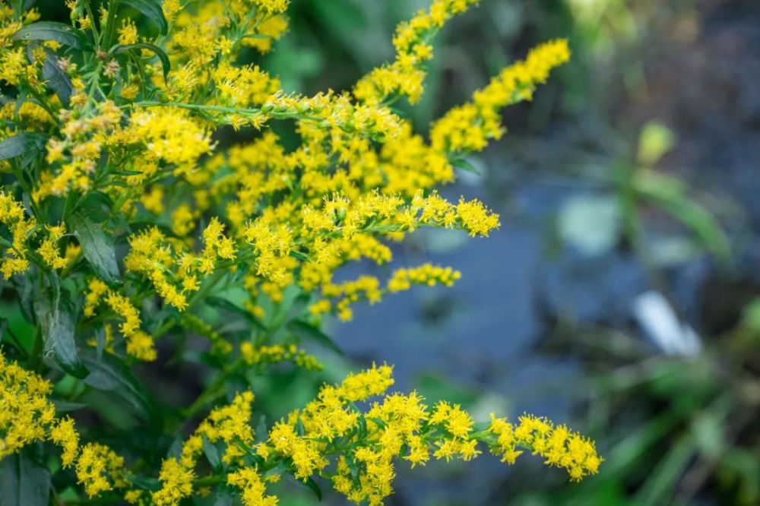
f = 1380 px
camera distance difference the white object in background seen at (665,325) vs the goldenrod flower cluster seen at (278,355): 0.71 meters.
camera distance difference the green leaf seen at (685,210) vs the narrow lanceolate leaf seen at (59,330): 1.02 meters.
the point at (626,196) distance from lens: 1.79 meters.
